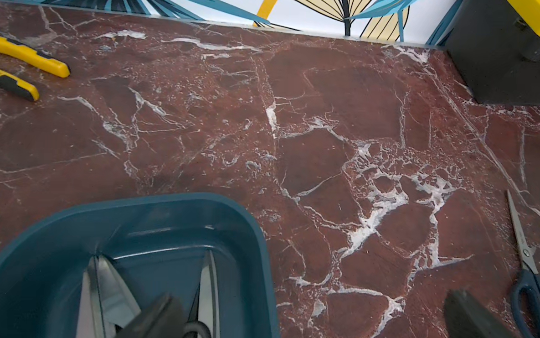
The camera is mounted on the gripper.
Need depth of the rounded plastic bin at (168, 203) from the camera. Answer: ~24.3 centimetres
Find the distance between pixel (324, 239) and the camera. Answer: ~31.1 centimetres
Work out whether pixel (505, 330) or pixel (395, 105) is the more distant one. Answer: pixel (395, 105)
